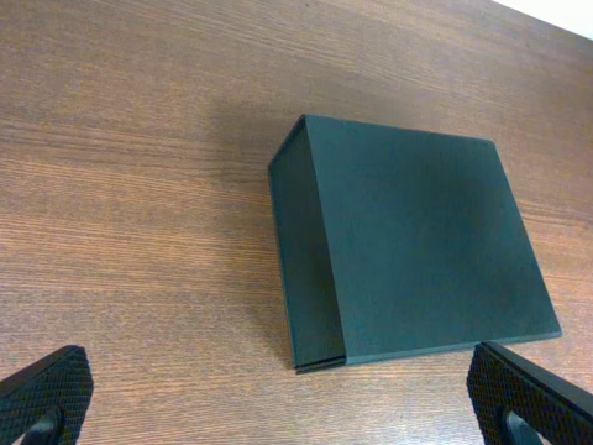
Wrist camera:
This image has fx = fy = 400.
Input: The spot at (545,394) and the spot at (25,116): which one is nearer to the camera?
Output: The spot at (545,394).
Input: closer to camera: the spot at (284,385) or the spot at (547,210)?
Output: The spot at (284,385).
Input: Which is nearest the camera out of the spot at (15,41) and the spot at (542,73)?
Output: The spot at (15,41).
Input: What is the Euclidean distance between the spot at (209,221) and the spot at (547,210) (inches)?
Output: 17.4 inches.
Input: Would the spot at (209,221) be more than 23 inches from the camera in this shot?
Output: No.
